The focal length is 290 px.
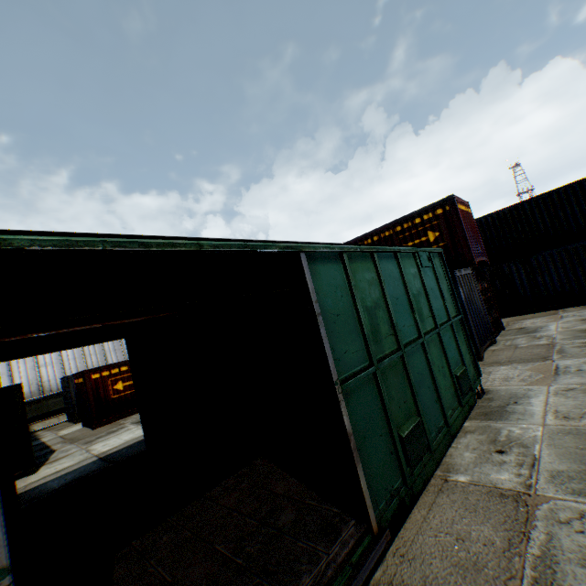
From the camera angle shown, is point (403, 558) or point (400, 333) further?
point (400, 333)

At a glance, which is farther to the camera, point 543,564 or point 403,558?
point 403,558

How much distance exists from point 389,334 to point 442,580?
2612 mm

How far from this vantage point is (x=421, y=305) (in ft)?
18.0

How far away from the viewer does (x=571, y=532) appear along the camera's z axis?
286cm

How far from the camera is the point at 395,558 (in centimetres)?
308

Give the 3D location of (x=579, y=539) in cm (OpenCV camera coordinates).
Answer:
(271, 233, 277)

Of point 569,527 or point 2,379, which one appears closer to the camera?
point 569,527

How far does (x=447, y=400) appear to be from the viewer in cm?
519

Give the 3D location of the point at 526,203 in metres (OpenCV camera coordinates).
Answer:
(12.91, -4.93, 16.17)

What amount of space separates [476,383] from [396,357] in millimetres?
3591

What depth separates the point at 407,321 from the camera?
16.0ft

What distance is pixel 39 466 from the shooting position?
34.2ft

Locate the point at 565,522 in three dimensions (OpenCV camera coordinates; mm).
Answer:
(2776, 2338, 2986)

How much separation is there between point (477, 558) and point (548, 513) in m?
1.03

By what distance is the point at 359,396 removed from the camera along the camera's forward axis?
3.46 m

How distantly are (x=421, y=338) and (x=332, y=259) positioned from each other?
2.38 meters

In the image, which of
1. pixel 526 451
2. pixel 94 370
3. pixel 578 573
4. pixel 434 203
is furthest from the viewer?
pixel 94 370

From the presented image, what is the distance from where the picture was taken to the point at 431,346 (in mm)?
5316

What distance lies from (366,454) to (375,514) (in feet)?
1.91

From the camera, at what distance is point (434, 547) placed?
10.2 ft

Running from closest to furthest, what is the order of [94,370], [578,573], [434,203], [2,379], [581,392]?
1. [578,573]
2. [581,392]
3. [434,203]
4. [94,370]
5. [2,379]

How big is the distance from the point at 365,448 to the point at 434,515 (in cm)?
130
